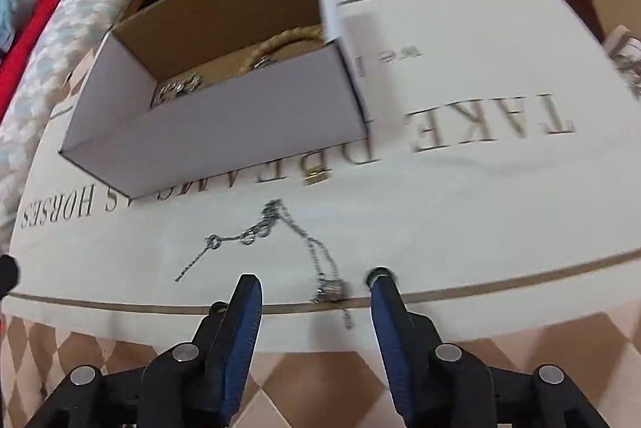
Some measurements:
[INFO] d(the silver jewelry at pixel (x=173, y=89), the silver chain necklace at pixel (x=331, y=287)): 21.4 cm
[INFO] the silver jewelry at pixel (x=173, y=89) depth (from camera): 27.2 cm
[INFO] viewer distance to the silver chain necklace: 16.6 cm
